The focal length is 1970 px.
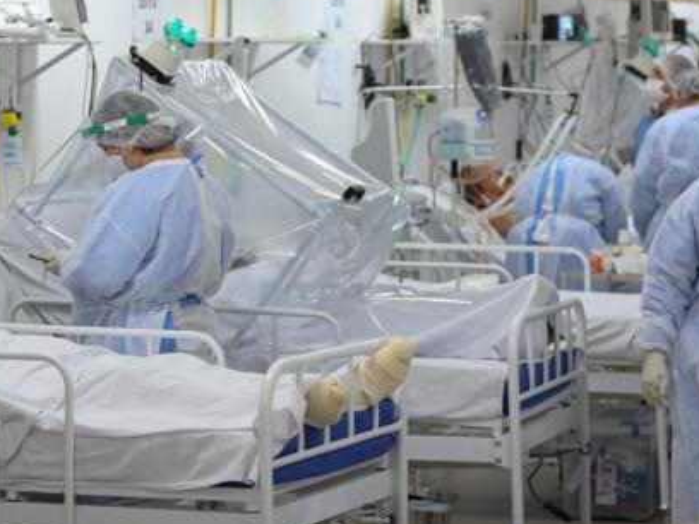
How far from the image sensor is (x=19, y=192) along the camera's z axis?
23.9ft

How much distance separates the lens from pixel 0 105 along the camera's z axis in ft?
25.2

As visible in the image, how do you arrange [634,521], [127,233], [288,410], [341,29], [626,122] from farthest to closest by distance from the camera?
[626,122]
[341,29]
[634,521]
[127,233]
[288,410]

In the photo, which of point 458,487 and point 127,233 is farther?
point 458,487

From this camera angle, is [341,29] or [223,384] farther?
[341,29]

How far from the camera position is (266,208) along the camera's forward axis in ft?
22.9

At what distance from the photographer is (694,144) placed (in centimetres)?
918

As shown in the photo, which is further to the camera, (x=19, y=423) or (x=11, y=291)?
(x=11, y=291)

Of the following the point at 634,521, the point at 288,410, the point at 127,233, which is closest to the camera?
the point at 288,410

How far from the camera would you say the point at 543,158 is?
10.2m

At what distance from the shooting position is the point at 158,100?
6.94 metres

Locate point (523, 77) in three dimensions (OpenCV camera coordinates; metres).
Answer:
(1.05, -1.11, 11.94)

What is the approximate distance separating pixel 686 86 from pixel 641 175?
20.9 inches

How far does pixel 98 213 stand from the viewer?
20.2 feet

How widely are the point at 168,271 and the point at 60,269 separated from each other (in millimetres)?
359

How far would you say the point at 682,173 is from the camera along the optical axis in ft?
30.2

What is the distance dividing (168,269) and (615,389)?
1949mm

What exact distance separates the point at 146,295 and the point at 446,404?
99 centimetres

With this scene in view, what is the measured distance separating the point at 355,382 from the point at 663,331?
1210 mm

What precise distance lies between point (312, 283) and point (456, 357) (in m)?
0.58

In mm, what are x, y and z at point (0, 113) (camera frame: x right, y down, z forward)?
(-1344, -571, 7628)

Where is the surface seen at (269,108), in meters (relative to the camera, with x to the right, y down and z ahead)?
(-0.29, -0.55, 7.14)

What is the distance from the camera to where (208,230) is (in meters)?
6.20
